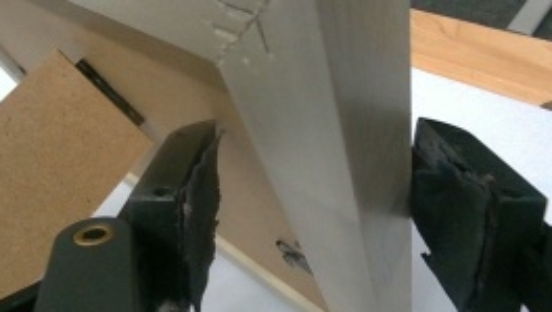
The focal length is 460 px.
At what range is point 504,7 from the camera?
1387 mm

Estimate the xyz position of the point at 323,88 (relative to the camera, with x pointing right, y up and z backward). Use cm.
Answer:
(0.6, 0.8, -5.7)

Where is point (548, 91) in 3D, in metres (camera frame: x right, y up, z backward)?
(0.197, 0.047, -0.328)

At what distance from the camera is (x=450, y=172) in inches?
3.30

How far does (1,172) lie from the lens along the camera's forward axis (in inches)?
6.17

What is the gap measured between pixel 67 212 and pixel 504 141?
0.246 m

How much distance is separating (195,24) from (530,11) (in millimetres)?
1513

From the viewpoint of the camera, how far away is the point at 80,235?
6.7 cm

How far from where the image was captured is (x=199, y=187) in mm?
80

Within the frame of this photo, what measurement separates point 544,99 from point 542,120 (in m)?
0.047

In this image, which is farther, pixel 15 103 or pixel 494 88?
pixel 494 88

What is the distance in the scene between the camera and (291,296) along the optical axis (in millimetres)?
224

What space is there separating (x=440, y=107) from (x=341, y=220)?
246mm

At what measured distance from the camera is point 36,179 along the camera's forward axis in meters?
0.161

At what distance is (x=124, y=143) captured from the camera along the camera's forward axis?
169mm

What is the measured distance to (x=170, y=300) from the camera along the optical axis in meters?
0.076

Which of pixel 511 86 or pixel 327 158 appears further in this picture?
pixel 511 86

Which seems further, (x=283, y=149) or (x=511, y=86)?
(x=511, y=86)

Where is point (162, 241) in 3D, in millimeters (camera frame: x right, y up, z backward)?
(-18, -13, -72)

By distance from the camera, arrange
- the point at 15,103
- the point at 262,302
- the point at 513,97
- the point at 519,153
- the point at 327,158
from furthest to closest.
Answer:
the point at 513,97 > the point at 519,153 > the point at 262,302 > the point at 15,103 > the point at 327,158

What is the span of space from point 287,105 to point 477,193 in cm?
3.5

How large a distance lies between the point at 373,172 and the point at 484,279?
0.080 ft

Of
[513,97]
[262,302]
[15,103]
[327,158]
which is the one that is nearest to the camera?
[327,158]
